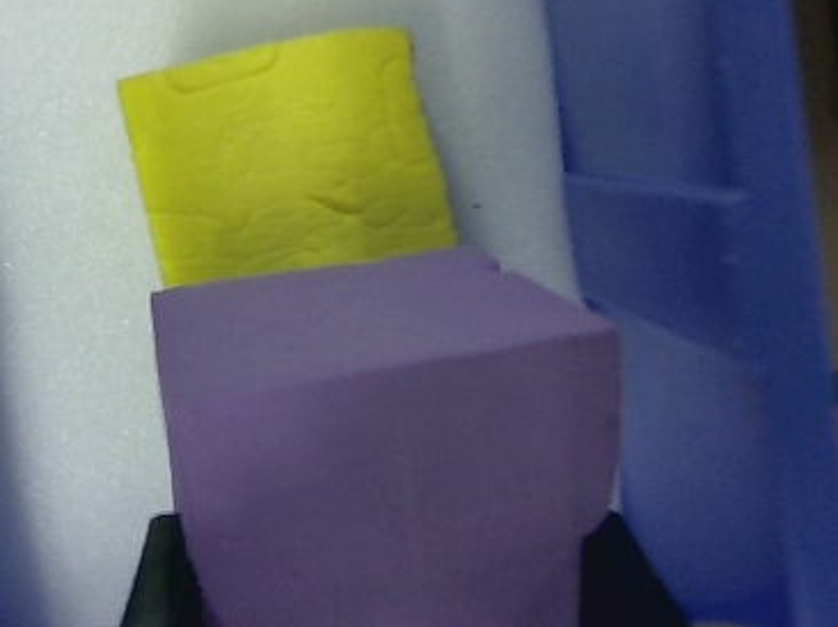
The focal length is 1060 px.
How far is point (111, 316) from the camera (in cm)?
27.6
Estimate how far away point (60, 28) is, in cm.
27.3
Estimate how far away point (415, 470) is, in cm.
13.5
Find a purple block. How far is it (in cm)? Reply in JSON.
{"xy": [388, 486], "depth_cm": 13.5}
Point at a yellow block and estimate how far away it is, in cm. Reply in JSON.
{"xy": [287, 156], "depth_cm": 21.5}
